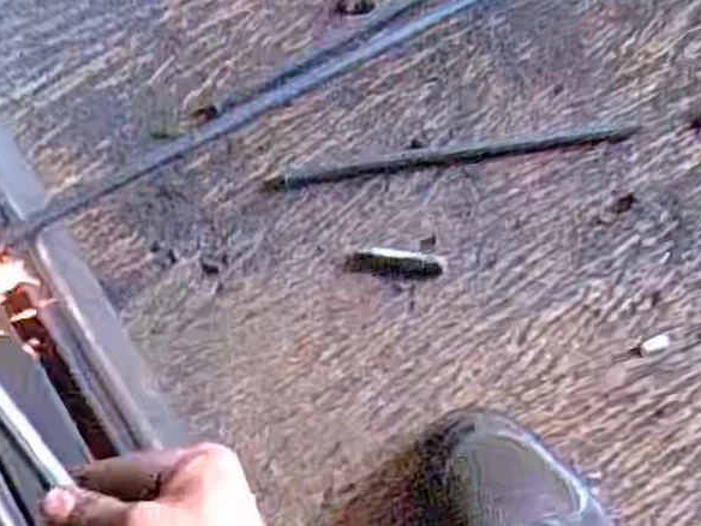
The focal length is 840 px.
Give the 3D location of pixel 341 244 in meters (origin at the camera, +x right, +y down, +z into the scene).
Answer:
(-0.007, -0.014, 0.627)

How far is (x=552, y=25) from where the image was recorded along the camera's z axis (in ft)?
2.199

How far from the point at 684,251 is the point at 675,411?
11.9 cm

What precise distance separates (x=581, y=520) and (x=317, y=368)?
0.684ft

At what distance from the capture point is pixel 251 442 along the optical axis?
0.591 m

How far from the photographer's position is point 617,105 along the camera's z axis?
0.651 m

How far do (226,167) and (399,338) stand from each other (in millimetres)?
187

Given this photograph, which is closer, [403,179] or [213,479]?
[213,479]

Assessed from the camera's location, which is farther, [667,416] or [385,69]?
[385,69]

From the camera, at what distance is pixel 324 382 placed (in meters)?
0.602

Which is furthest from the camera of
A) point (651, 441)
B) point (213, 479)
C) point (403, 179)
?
point (403, 179)

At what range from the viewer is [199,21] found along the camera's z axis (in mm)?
689

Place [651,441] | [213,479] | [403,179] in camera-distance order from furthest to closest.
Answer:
[403,179] → [651,441] → [213,479]

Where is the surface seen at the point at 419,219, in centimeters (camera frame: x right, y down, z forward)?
(5.2, -3.3, 63.2)

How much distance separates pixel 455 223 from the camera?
2.066 ft

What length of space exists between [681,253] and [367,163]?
0.245m

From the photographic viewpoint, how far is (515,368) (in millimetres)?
597

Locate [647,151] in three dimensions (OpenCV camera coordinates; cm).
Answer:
(23.0, -8.6, 64.1)

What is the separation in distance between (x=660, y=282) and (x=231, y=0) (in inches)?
16.02

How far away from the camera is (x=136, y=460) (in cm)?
39.7

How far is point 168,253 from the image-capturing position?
634 millimetres

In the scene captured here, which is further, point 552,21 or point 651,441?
point 552,21

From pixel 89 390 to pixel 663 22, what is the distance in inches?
20.25
